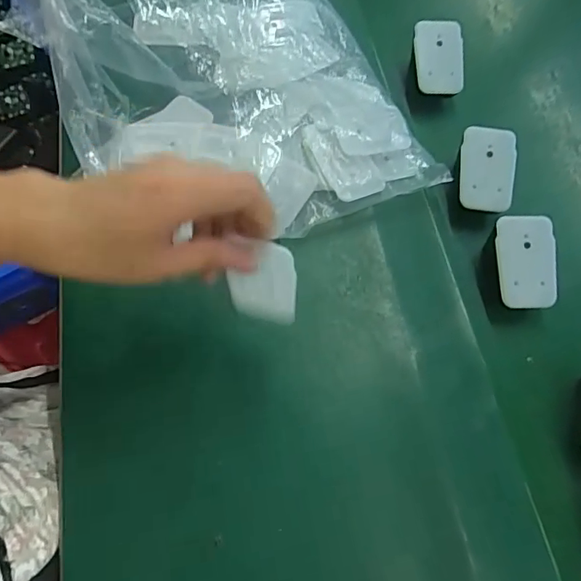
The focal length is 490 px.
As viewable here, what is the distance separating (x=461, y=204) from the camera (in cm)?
39.1

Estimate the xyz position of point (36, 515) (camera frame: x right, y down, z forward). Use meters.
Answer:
(-0.156, 0.138, 0.301)

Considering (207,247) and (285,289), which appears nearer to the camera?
(207,247)

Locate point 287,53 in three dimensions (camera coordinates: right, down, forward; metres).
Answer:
(-0.003, -0.204, 0.423)

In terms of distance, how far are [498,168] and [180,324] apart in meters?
0.28

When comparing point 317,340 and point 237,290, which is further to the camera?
point 317,340

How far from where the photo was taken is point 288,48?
0.43 metres

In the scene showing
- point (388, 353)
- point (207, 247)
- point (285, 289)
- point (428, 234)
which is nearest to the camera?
point (207, 247)

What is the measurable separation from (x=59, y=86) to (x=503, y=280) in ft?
1.12

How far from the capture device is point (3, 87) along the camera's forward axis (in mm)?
574

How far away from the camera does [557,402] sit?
35.6 centimetres

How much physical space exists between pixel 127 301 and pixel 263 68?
22.7 centimetres

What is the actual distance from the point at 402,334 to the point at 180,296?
0.17m

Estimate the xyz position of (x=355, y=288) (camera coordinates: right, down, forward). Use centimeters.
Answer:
(4.9, -0.1, 37.3)

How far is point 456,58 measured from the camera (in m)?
0.43

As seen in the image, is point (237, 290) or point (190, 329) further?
point (190, 329)

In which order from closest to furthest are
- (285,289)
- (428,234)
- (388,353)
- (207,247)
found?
(207,247), (285,289), (388,353), (428,234)

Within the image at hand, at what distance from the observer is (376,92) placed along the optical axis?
1.392 feet

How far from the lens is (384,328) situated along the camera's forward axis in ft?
1.19

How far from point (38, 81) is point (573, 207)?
0.60 meters

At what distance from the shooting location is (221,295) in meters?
0.35

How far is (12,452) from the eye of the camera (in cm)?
32.9

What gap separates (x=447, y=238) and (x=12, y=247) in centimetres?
30.6
